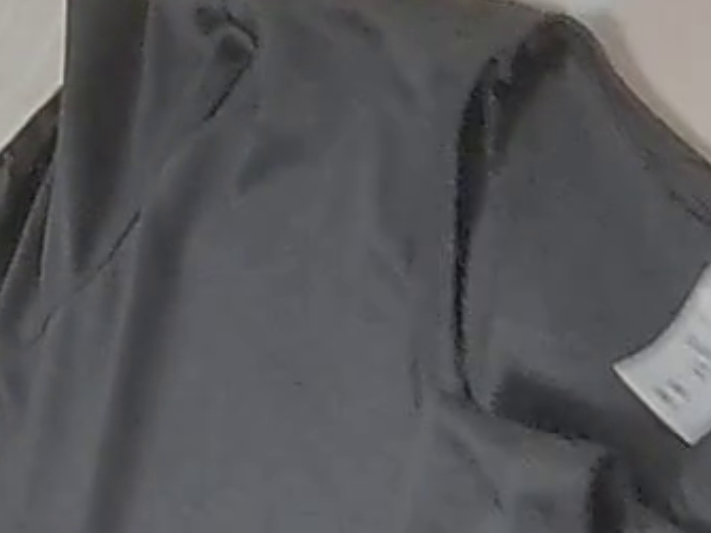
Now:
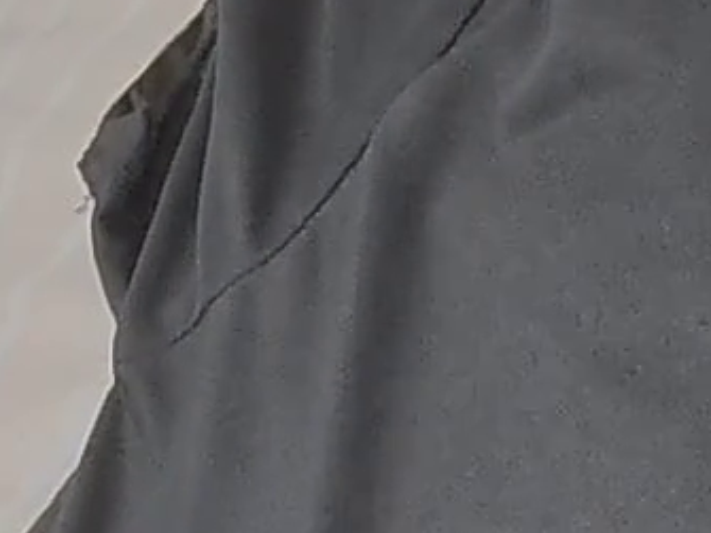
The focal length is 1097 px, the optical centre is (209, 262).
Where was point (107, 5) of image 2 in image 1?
[13, 66]
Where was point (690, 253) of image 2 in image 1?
[321, 283]
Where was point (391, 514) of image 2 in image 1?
[142, 472]
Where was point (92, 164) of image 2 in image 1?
out of view
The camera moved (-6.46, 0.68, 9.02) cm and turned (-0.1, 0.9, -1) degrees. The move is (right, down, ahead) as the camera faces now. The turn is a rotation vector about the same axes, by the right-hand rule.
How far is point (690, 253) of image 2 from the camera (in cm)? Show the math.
In image 1: (321, 283)
Lens distortion: too large to triangulate
Depth by eye ≈ 19.3 cm
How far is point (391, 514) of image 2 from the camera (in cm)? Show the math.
In image 1: (142, 472)
Lens distortion: small
Corrected for the turn = (142, 472) rotated by (0.1, -0.9, 1) degrees = (121, 469)
Shift in x = 121 - 391 = -270 px
Pixels from centre = 121 - 209 = -88 px
Depth = (focal length * move right - pixels from centre * move ahead) / shift = (1097 * (-6.46) - (-88) * 9.02) / (-270) = (-7086.62 - (-793.76)) / (-270) = -6292.86 / (-270) = 23.3 cm
